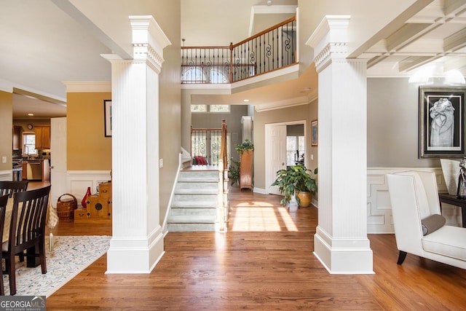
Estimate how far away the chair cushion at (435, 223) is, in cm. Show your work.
Opposite edges: (421, 230), (445, 218)
Physical size: about 29.2 cm
Apparent size = sqrt((445 - 421)^2 + (230 - 218)^2) = 27 px
Focal length: about 230 px
Depth = focal length * physical size / apparent size = 230 * 29.2 / 27 = 248.7 cm
